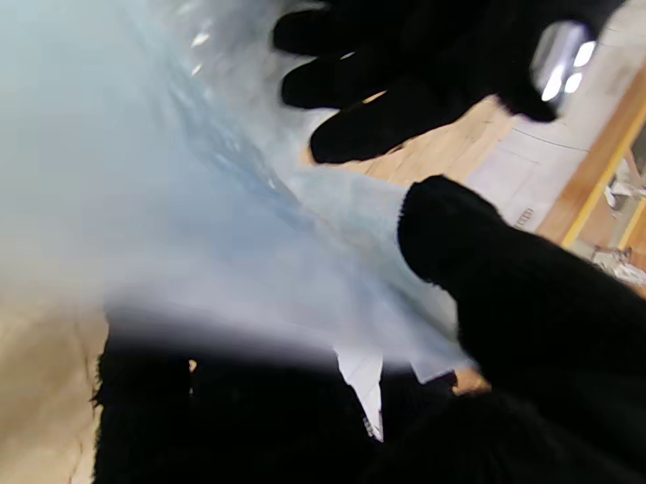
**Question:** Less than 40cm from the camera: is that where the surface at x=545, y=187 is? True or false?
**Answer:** false

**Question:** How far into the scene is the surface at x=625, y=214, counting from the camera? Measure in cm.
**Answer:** 46.2cm

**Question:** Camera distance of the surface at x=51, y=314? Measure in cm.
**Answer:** 16.0cm

